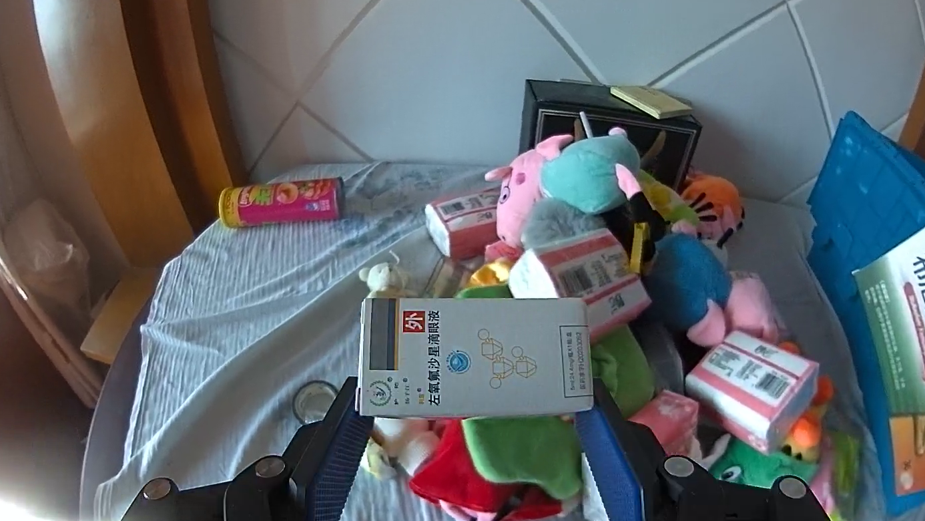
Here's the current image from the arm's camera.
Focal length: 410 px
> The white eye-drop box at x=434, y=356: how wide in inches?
1.2 inches
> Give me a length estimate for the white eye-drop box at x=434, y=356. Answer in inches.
2.3 inches
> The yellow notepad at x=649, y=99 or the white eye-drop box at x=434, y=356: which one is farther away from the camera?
the yellow notepad
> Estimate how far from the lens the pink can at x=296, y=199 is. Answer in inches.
23.1 inches
